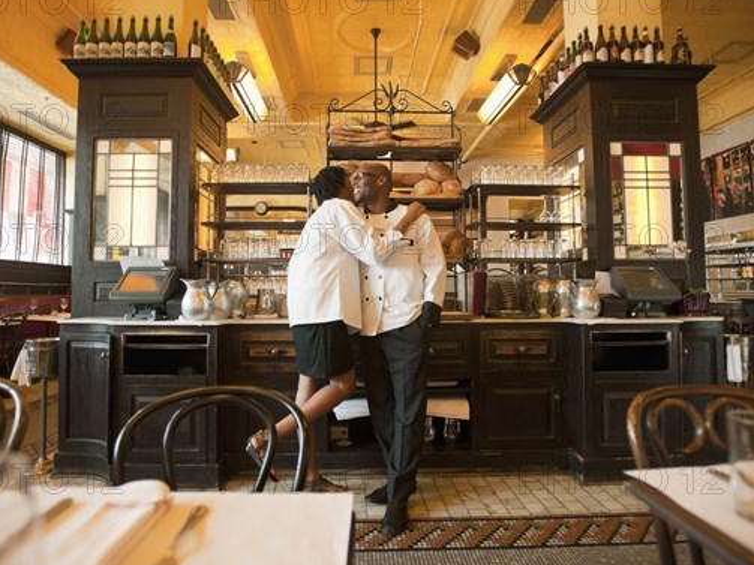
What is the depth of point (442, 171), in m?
3.944
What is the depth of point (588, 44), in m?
3.826
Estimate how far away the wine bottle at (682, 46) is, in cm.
384.8
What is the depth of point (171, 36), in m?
3.693
